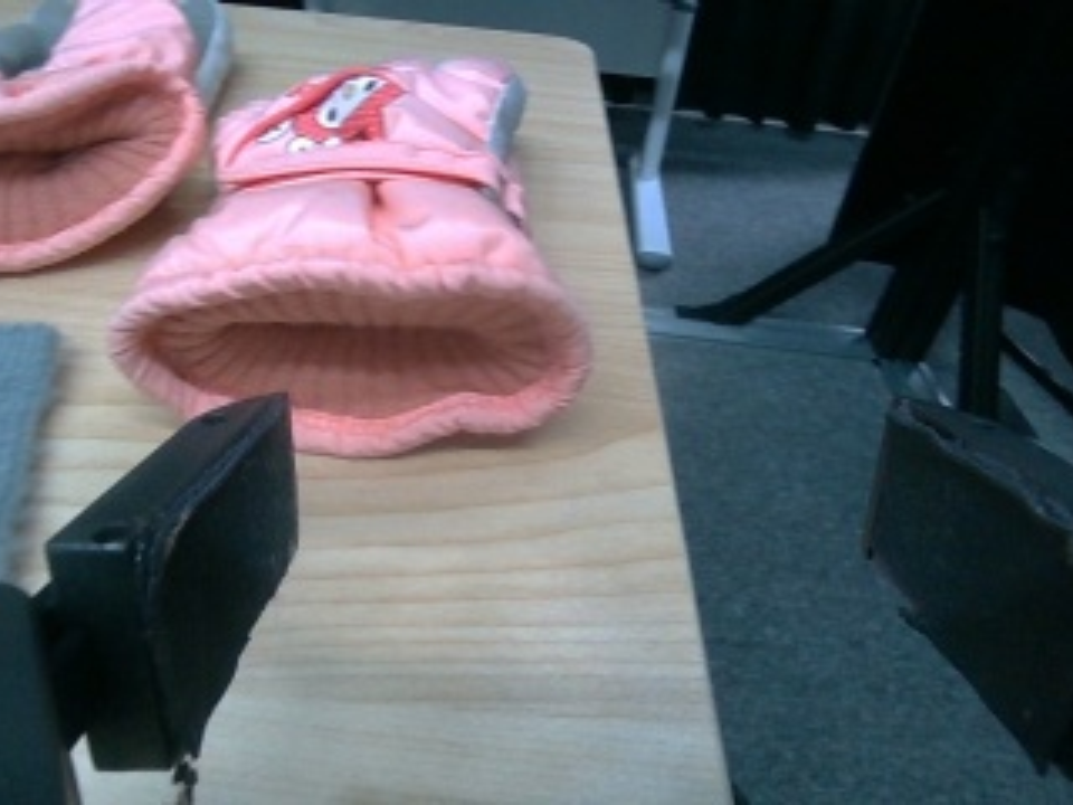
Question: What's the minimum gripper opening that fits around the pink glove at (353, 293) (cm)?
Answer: 8.1 cm

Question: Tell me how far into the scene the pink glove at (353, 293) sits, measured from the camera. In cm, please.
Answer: 13.8 cm

